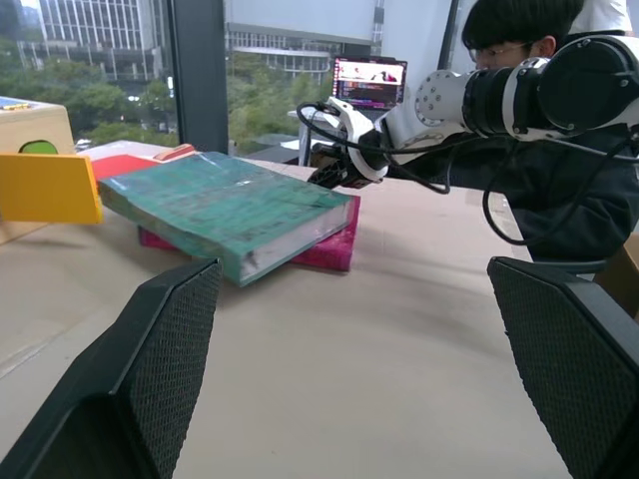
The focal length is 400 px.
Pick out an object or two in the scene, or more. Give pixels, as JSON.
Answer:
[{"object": "seated person", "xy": [539, 150]}]

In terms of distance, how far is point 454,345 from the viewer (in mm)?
308

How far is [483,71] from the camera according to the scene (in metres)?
0.36

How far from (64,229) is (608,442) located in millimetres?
498

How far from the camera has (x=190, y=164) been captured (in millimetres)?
508

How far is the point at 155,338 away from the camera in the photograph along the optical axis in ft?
0.21

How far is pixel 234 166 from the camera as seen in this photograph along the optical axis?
1.670ft

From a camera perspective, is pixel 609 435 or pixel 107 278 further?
pixel 107 278

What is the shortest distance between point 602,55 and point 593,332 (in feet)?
0.98

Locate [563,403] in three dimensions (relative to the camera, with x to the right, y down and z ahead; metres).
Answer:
(0.045, 0.030, 0.073)

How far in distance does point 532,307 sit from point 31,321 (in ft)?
1.13

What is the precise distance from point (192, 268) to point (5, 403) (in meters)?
0.24

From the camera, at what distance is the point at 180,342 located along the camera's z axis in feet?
0.25

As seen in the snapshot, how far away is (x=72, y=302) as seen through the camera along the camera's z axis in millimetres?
323

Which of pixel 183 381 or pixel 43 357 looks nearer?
pixel 183 381

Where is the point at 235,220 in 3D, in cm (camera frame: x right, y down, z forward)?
(-8.0, -2.1, 37.1)

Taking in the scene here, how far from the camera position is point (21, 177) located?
387mm

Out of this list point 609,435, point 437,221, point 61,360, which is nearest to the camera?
point 609,435
